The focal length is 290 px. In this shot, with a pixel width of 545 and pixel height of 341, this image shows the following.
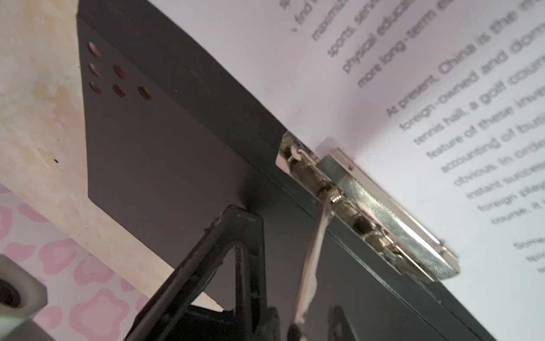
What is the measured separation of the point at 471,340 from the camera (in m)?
0.15

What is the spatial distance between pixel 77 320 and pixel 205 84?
23.56 inches

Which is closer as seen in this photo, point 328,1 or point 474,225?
point 328,1

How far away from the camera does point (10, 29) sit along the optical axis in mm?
187

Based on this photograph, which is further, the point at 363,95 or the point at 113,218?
the point at 113,218

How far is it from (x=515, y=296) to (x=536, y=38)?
102 millimetres

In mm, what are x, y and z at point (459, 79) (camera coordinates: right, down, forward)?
(53, -24, 75)

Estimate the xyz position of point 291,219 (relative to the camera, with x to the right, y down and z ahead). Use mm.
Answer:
(12, 25, 163)

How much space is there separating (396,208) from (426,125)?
3.6cm

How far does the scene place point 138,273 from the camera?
0.45 meters

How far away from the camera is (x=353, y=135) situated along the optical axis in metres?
0.10

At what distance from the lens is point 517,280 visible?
10.7cm

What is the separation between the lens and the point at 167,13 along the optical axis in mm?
117

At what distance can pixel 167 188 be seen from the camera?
0.22 metres

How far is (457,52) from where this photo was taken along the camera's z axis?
71 millimetres

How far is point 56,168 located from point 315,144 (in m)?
0.31

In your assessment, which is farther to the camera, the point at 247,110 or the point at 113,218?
the point at 113,218

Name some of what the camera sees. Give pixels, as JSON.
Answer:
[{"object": "clip lever", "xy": [310, 257]}]
